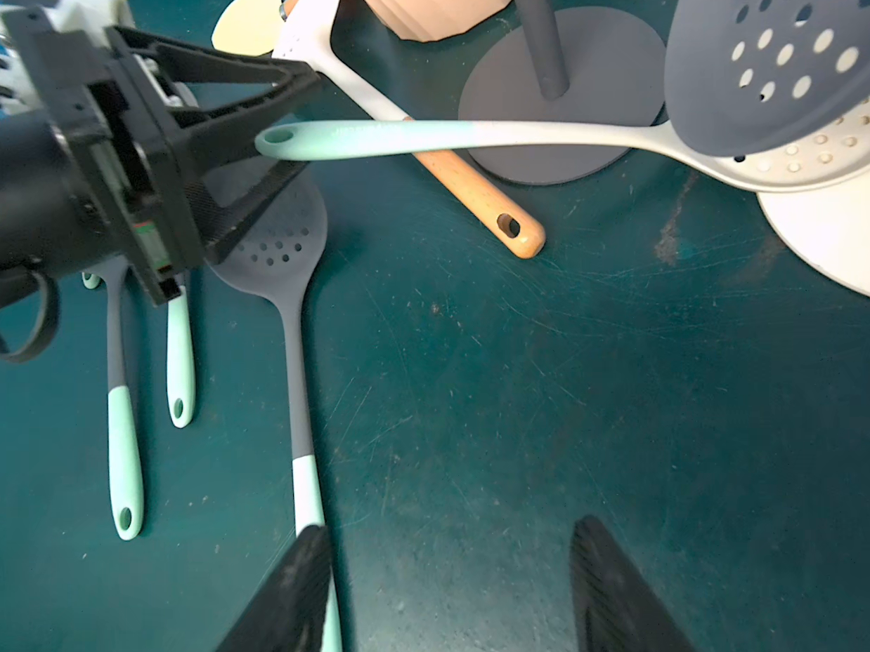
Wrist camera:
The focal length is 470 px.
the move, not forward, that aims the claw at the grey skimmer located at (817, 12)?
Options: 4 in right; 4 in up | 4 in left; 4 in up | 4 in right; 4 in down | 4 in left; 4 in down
4 in right; 4 in up

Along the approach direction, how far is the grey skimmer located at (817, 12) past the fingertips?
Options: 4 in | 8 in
4 in

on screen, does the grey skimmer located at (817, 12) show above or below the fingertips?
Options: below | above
above

